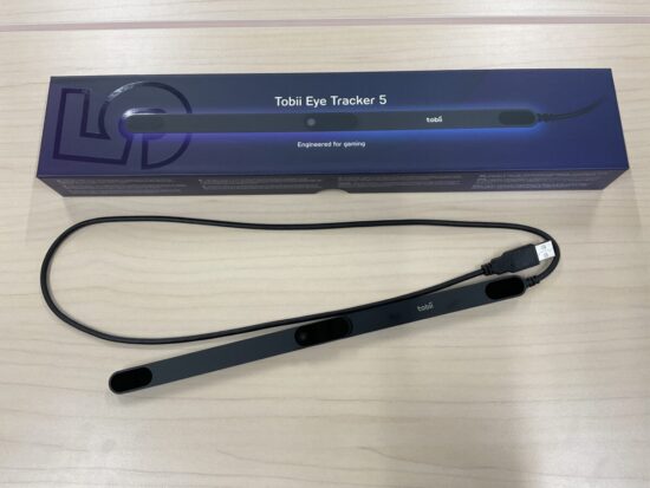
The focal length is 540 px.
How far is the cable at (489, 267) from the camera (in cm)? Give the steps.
Edges: (41, 270), (555, 270)
Actual size ≈ 35.8 cm
Apparent size = 555 - 41 = 514 px
Depth = focal length × actual size / apparent size = 540 × 35.8 / 514 = 37.6 cm
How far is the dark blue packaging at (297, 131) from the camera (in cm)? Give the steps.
Edges: (40, 138), (620, 127)
Actual size ≈ 41.9 cm
Apparent size = √((620 - 40)² + (138 - 127)²) = 580 px
Depth = focal length × actual size / apparent size = 540 × 41.9 / 580 = 39.0 cm
